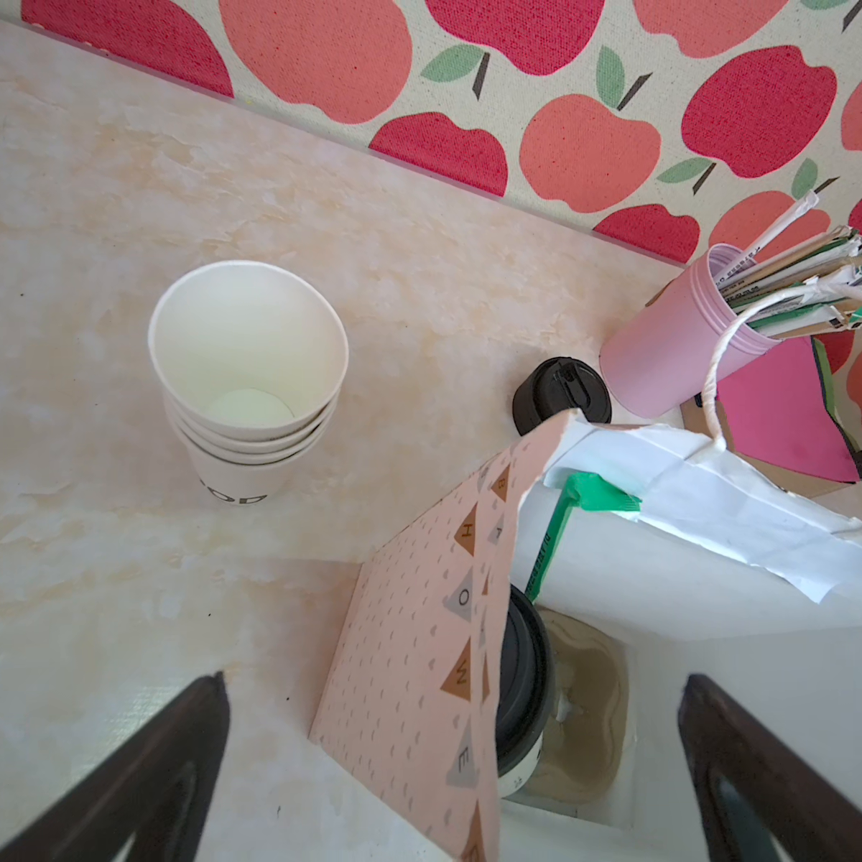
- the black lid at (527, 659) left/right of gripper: right
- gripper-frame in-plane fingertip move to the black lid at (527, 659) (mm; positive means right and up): [32, -93]
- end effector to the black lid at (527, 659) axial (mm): 81
